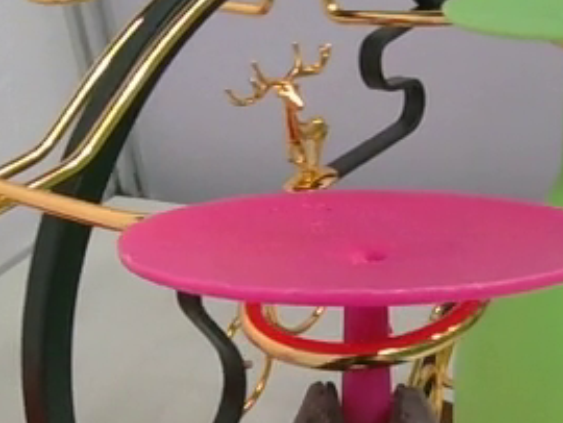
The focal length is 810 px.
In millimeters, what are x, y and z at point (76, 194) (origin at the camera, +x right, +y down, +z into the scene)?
(-52, -4, 216)

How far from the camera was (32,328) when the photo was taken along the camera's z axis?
220mm

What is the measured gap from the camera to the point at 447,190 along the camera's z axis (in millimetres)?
716

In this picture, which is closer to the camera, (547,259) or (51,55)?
(547,259)

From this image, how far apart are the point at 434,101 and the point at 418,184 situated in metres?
0.080

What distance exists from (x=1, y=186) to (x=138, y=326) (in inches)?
17.09

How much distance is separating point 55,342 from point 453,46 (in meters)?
0.512

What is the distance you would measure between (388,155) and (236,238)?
2.013 ft

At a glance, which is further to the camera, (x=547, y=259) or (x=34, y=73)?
(x=34, y=73)

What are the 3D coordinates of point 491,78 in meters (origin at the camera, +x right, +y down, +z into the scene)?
(0.170, -0.108, 0.658)

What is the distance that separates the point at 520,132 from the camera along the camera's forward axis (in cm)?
66.4

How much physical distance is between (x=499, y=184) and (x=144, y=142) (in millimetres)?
360

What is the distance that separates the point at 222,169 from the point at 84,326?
0.253m

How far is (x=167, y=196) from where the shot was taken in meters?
0.864

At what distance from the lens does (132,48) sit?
0.746 feet

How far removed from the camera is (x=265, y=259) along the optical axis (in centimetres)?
11.4

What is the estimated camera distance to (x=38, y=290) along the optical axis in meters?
0.218

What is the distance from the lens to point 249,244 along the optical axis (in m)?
0.122

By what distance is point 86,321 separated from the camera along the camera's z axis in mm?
624

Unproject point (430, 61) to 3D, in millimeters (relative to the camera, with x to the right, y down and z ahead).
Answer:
(124, -122, 676)
